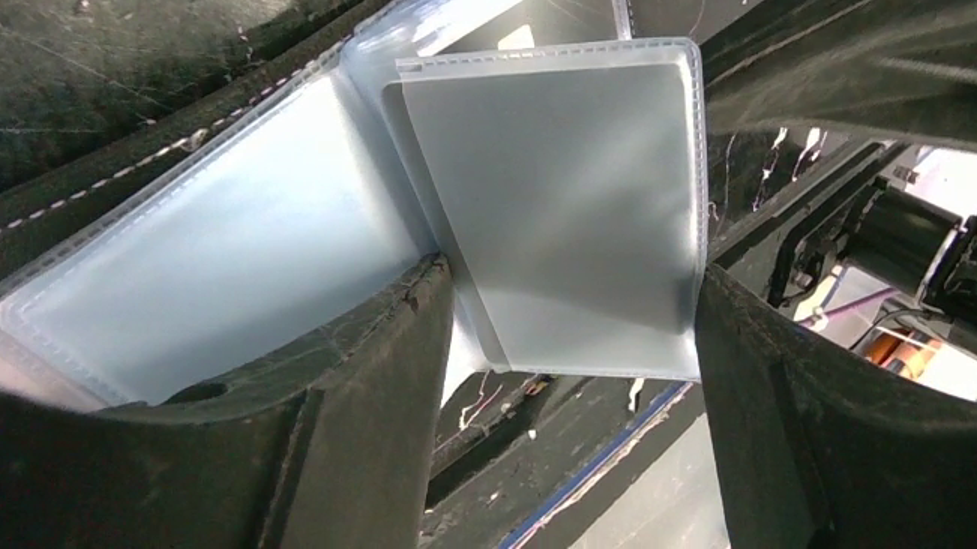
**Question:** Is the black card holder @ (213, 234) left or right of the robot hand?
**Answer:** Left

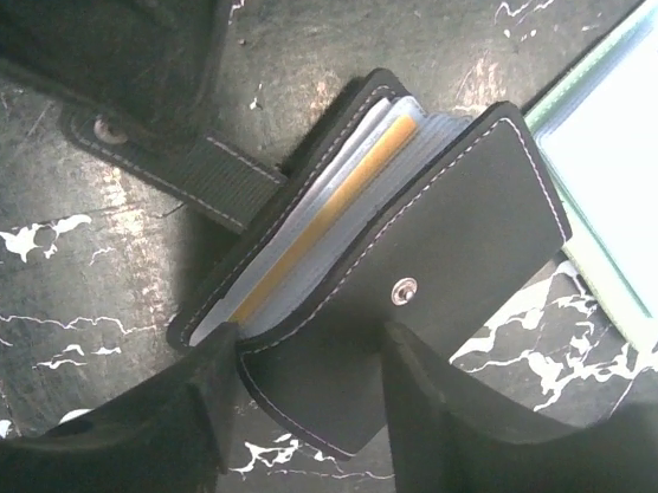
**Question:** Is the black snap wallet left or right of the robot hand?
**Answer:** Right

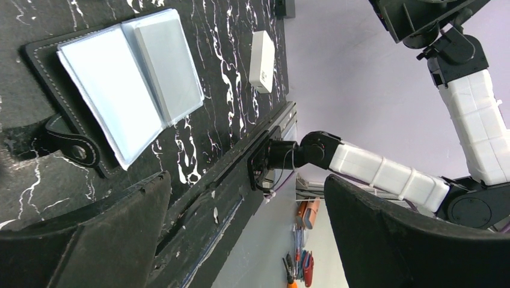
**Question:** Is the white box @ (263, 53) left or right of the robot hand?
**Answer:** Right

